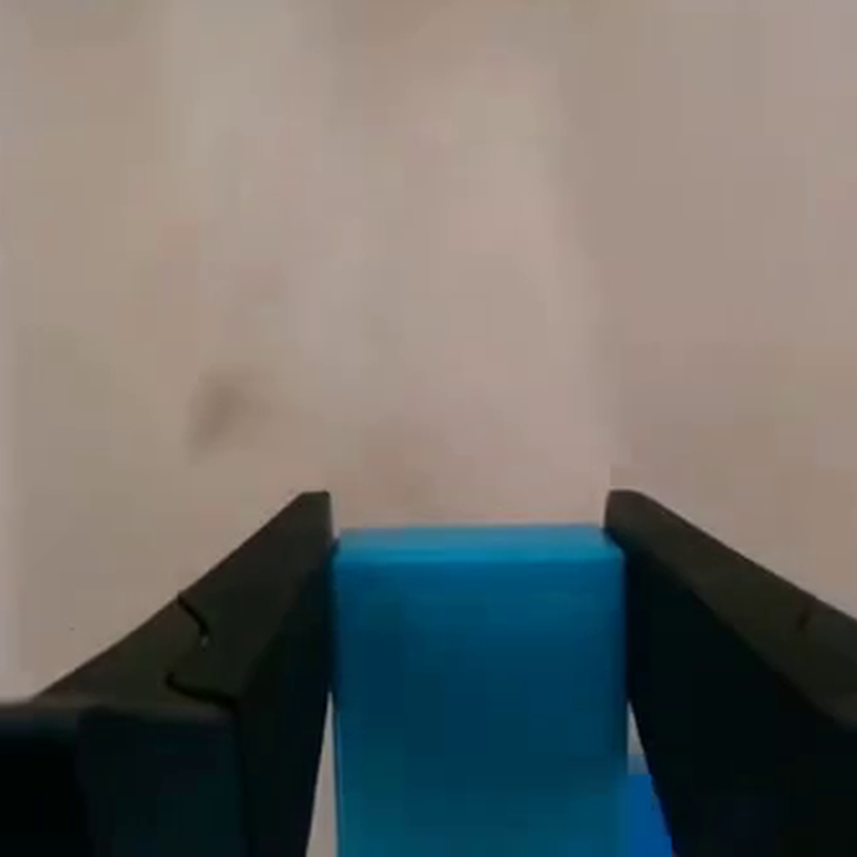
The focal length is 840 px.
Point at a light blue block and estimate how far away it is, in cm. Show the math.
Position in the image: (479, 680)
Edge pixels: (335, 692), (624, 692)
Size in pixels = 624 - 335 = 289 px
True size ~ 3.0 cm
Distance from the camera = focal length * true size / size in pixels = 840 * 3.0 / 289 = 8.7 cm
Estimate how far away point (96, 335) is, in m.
0.188
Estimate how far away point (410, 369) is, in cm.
18.6
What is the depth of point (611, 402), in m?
0.185
